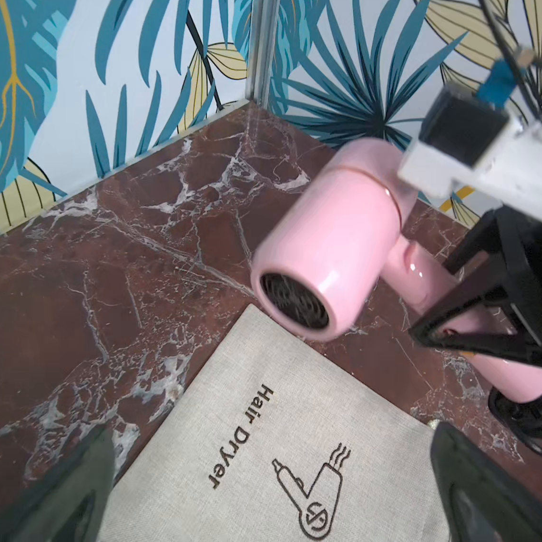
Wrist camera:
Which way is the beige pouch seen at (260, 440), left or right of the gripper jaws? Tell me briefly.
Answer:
Should be left.
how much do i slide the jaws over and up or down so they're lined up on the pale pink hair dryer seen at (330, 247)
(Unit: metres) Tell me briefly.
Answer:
Just 0.031 m right and 0.014 m up.
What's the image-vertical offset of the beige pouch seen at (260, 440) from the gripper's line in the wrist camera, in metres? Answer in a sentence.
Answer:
Move 0.185 m down.
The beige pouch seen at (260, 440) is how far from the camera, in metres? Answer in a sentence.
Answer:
The camera is 0.292 m from the beige pouch seen at (260, 440).
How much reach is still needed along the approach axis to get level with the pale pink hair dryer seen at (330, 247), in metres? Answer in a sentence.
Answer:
It's 0.092 m.
